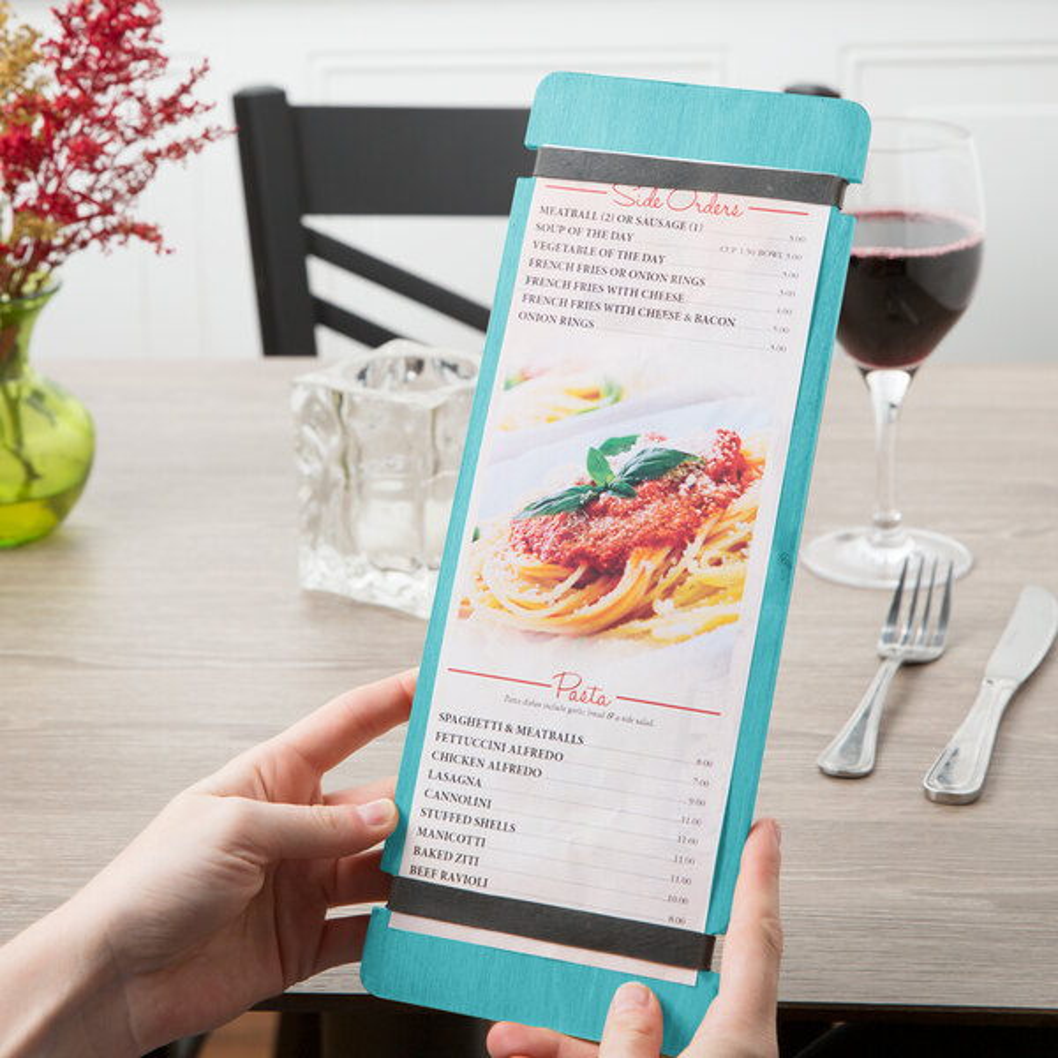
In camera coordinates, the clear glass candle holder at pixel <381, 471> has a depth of 88.2 cm.
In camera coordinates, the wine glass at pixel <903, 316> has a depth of 85.6 cm.
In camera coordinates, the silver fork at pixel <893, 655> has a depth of 83.2 cm.
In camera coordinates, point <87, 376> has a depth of 117.3 cm.
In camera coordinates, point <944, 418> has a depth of 107.5 cm.
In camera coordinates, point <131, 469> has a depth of 103.3 cm.
